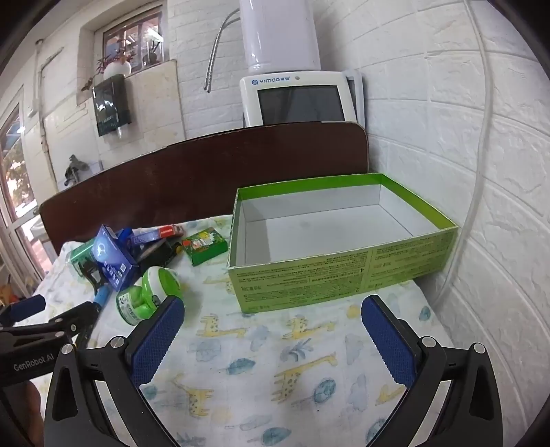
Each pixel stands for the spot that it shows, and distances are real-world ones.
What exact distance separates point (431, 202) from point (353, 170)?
0.519 feet

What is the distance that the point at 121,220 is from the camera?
1.155 feet

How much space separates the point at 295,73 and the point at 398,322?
0.415 meters

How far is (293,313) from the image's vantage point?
0.676ft

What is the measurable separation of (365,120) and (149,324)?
45.3 cm

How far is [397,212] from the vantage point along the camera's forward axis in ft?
1.049

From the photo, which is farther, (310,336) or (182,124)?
(182,124)

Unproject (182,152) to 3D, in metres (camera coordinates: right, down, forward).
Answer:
(-0.153, -0.136, 0.310)

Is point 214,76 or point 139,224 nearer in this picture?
point 139,224

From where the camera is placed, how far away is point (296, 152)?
1.086ft

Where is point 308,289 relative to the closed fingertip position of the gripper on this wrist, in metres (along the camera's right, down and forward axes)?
(0.033, 0.016, 0.069)

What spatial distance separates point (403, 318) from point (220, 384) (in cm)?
18.4

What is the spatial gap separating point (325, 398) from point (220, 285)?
17.8cm

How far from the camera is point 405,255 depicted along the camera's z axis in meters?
0.190

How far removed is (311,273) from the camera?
18.7cm

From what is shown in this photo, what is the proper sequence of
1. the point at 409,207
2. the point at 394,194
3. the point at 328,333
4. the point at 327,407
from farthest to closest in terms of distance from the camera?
the point at 394,194 > the point at 409,207 > the point at 328,333 > the point at 327,407

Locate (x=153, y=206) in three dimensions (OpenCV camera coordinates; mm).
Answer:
(-225, -52, 348)

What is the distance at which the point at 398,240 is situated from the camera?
0.178 m

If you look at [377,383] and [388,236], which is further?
[388,236]

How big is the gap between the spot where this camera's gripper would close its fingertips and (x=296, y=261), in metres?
0.053

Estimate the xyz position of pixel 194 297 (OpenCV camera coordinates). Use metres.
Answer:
(-0.097, 0.077, 0.237)

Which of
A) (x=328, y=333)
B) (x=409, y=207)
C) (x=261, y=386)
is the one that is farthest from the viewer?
(x=409, y=207)

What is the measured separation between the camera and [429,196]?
0.772 feet

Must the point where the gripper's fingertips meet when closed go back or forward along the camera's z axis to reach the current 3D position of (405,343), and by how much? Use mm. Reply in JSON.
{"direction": "back", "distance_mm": 68}

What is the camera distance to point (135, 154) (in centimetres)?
73.0

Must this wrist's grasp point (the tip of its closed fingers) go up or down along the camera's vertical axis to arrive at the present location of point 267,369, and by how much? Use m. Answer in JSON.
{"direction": "down", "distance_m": 0.078}
